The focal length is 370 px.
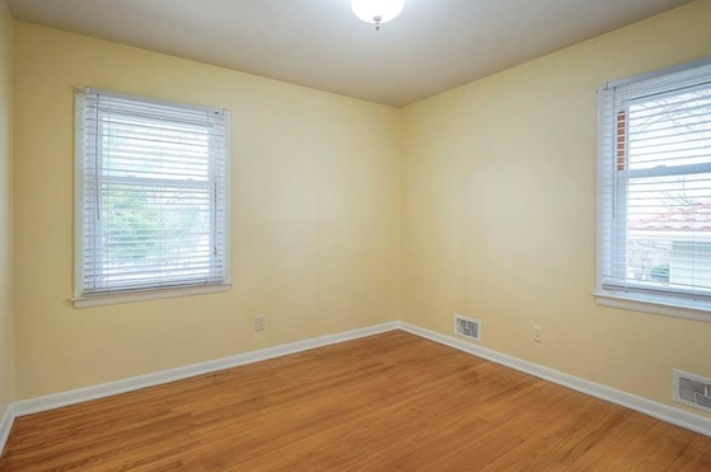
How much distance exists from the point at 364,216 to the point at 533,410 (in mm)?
2346

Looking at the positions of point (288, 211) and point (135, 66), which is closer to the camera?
point (135, 66)

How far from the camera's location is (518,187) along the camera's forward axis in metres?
3.18

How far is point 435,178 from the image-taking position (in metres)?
3.90

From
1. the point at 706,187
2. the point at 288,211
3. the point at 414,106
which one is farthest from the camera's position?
the point at 414,106

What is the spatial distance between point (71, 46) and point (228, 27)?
3.62ft

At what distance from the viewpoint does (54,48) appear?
7.88 ft

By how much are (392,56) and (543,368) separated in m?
2.78

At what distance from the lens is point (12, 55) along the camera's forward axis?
226 centimetres

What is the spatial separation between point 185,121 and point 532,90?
284cm

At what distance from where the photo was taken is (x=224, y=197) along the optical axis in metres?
3.11

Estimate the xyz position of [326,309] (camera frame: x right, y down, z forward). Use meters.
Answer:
(-0.31, 0.76, 3.79)

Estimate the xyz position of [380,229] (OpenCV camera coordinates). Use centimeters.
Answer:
(28, -8, 421)

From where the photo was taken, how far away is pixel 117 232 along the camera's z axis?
263cm

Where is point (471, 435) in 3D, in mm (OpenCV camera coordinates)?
(682, 1180, 2216)

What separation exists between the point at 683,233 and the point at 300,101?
3.11 meters

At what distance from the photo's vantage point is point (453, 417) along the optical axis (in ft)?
7.90

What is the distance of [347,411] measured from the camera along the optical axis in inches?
97.3

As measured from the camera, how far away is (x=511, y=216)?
3227 mm

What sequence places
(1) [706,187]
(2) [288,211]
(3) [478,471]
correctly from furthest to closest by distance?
1. (2) [288,211]
2. (1) [706,187]
3. (3) [478,471]

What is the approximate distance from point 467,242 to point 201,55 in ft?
9.30

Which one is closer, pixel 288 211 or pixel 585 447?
pixel 585 447

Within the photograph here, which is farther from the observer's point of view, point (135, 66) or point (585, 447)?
point (135, 66)
